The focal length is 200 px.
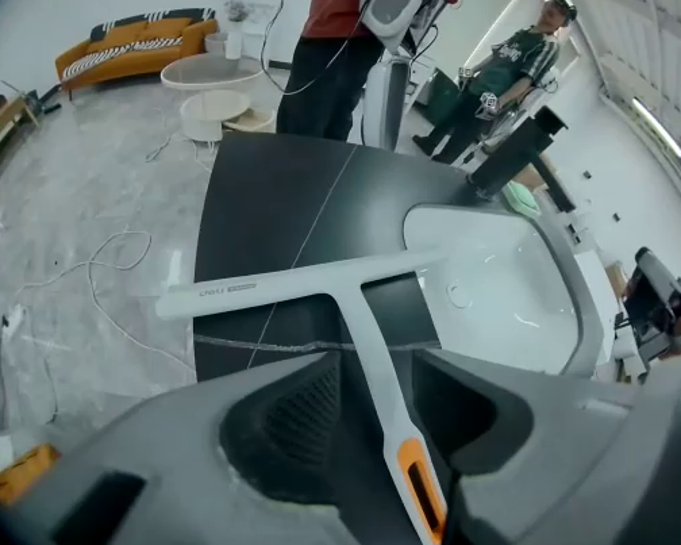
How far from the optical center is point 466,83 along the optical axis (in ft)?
2.90

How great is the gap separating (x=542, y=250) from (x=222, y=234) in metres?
0.55

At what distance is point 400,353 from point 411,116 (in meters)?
2.84

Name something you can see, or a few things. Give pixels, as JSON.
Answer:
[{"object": "squeegee", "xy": [351, 318]}]

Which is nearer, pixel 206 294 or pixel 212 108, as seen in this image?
pixel 206 294

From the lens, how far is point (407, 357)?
0.480 feet

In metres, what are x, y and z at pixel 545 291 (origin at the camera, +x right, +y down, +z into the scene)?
(0.352, 0.044, 0.250)

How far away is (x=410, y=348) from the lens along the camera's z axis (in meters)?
0.15

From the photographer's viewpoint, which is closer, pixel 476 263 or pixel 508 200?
pixel 476 263

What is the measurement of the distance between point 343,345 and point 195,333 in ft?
0.33

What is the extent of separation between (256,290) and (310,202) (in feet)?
0.32

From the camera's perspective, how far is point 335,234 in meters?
0.18

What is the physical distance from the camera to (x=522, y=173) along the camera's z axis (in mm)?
1806

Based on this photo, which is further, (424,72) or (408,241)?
(424,72)

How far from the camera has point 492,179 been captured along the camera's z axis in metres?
0.26

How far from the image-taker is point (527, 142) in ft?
0.60

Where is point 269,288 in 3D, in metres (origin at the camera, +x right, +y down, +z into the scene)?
(-0.048, 0.011, 0.138)

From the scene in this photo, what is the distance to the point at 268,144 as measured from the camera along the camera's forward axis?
0.20m
